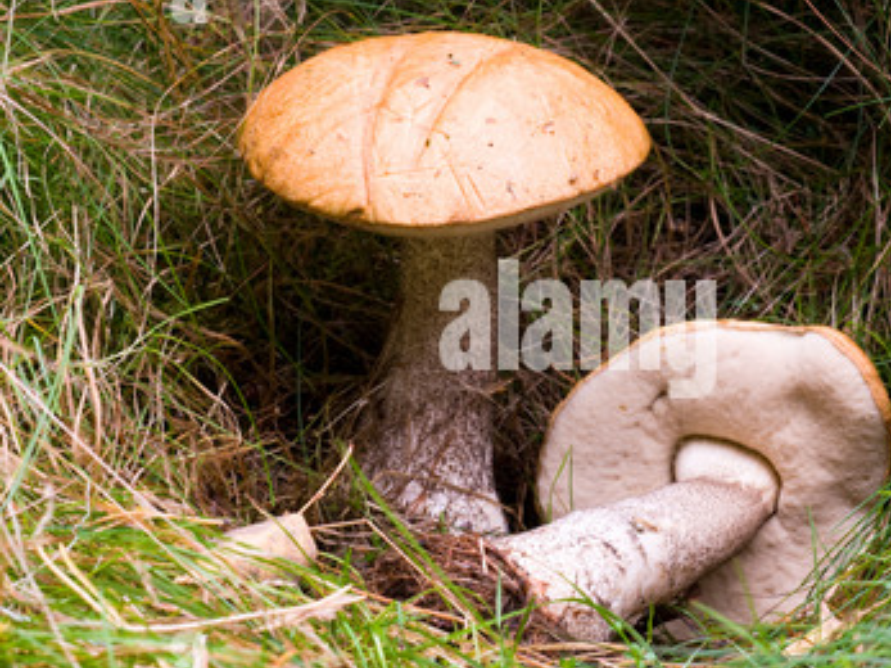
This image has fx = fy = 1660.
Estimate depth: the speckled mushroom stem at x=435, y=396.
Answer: 55.3 cm
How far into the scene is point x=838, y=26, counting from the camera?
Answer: 60.1 cm
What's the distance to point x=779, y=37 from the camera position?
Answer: 61.6 cm
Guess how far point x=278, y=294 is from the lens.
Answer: 58.4 cm
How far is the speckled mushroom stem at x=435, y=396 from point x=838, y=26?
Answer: 20.1 cm
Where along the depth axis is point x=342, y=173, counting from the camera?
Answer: 47.4 cm
